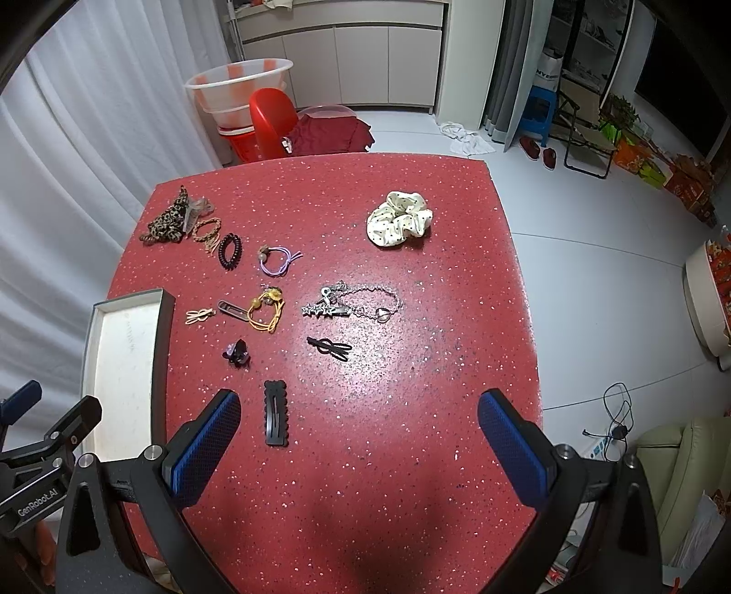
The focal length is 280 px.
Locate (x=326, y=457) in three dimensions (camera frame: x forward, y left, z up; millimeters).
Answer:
(293, 36, -168)

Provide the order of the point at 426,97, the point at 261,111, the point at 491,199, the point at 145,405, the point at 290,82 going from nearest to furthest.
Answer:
1. the point at 145,405
2. the point at 491,199
3. the point at 261,111
4. the point at 290,82
5. the point at 426,97

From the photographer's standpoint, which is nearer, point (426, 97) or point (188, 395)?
point (188, 395)

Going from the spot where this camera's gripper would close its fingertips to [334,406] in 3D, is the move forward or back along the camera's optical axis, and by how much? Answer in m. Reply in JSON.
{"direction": "forward", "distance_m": 0.186}

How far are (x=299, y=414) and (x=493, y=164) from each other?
153.9 cm

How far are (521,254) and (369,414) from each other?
1.066m

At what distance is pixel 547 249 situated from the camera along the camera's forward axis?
3.414 feet

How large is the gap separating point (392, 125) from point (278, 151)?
969 millimetres

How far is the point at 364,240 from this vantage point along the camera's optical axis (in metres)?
0.400

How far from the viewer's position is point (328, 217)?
42.1cm

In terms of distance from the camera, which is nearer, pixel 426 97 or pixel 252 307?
pixel 252 307

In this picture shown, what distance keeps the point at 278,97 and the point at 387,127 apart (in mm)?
854

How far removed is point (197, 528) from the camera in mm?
250

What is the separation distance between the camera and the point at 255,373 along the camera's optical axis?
13.14 inches

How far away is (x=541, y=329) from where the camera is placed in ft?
2.986

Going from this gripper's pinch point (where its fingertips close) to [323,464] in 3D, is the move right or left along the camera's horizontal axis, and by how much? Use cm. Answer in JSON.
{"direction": "left", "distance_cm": 4.0}

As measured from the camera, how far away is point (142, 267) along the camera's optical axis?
41.7 cm

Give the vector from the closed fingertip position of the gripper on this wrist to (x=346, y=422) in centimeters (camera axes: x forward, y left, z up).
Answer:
(17.8, 1.4, -9.1)

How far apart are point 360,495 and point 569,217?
154.9 centimetres

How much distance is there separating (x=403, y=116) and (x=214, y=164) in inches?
45.51

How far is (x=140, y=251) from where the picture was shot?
0.435 metres

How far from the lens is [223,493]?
0.275 meters

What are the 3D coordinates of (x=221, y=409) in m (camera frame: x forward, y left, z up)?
(0.095, 0.052, -0.037)

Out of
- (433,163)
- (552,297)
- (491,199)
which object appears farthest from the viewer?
(552,297)

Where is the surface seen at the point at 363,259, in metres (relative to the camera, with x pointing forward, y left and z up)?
(0.388, -0.009, 0.073)

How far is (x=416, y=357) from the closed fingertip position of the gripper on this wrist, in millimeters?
216

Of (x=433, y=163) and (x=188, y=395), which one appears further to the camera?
(x=433, y=163)
